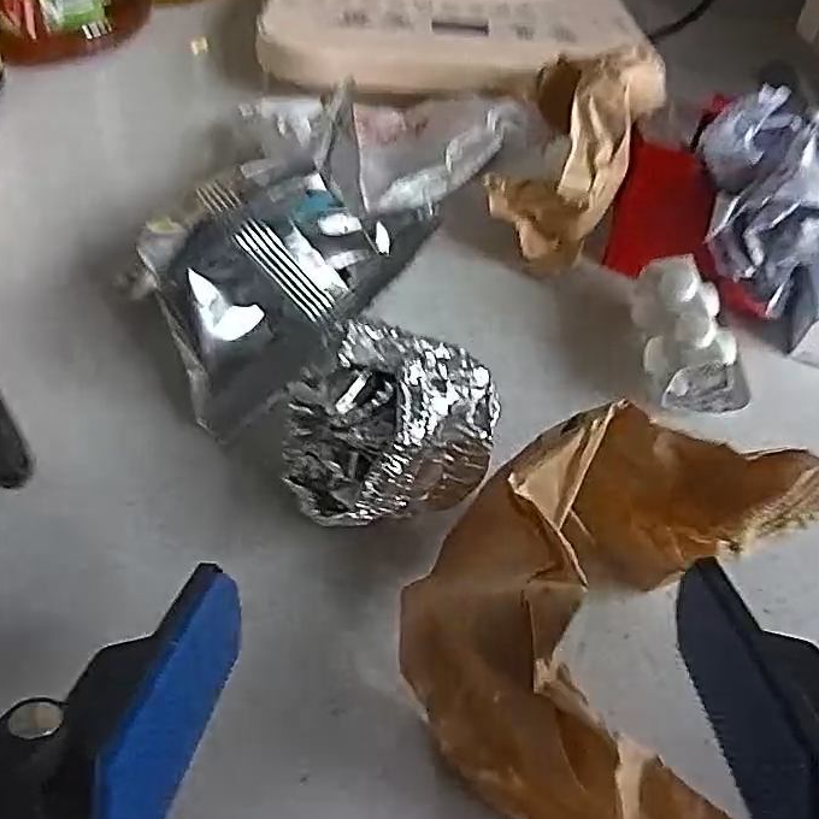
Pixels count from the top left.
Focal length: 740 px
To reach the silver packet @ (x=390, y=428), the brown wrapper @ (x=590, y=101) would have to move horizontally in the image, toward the left.
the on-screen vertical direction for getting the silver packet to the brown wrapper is up
